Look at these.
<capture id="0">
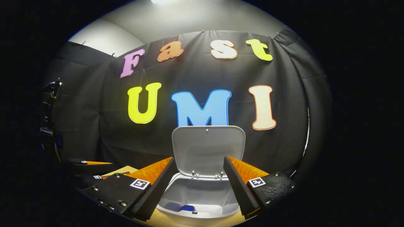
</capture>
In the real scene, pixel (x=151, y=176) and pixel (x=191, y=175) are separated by 23.7 centimeters, point to point.
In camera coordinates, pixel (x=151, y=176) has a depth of 8.2 centimeters.
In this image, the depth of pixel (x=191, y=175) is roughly 27.0 centimeters.
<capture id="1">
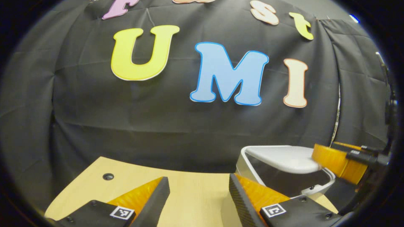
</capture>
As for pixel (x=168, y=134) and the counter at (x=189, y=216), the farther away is pixel (x=168, y=134).
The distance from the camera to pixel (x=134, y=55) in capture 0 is 56.4 centimeters.
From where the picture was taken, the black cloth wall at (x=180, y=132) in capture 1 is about 65.0 centimeters away.
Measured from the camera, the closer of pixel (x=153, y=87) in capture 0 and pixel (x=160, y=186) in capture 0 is pixel (x=160, y=186) in capture 0.
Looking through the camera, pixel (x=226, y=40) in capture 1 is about 59.0 centimeters away.
